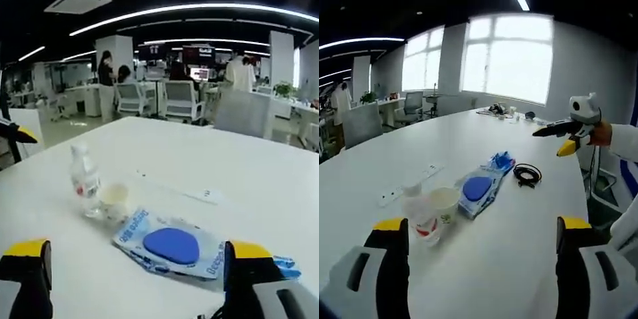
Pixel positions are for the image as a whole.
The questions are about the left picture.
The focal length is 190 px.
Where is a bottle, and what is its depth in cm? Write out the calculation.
Location: (83, 180)
Edge pixels: (71, 182), (99, 179)
Apparent span = √((99 - 71)² + (182 - 179)²) = 28 px
Physical span ≈ 6.0 cm
Distance = focal length · physical span / apparent span = 190 · 6.0 / 28 = 40.7 cm
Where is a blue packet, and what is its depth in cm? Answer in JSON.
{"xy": [173, 246], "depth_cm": 31.9}
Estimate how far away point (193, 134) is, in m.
0.901
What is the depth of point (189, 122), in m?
2.669
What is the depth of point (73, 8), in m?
2.587
